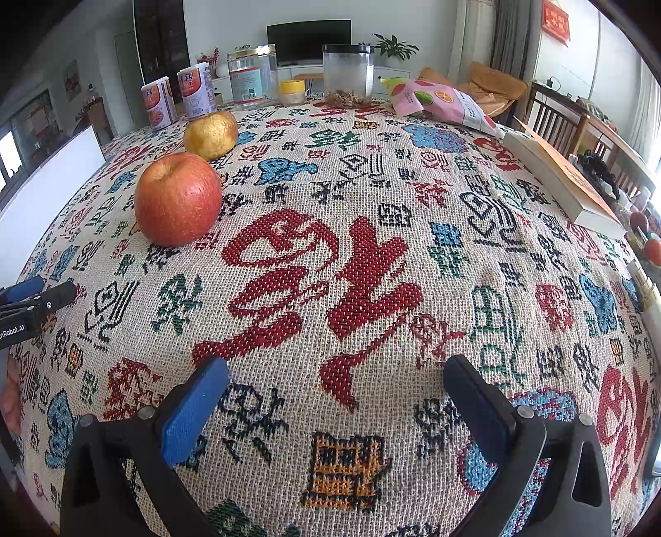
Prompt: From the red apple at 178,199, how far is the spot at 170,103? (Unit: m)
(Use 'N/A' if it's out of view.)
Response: Close to 0.483 metres.

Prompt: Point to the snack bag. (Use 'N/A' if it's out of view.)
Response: 442,103

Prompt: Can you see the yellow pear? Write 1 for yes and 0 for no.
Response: 1

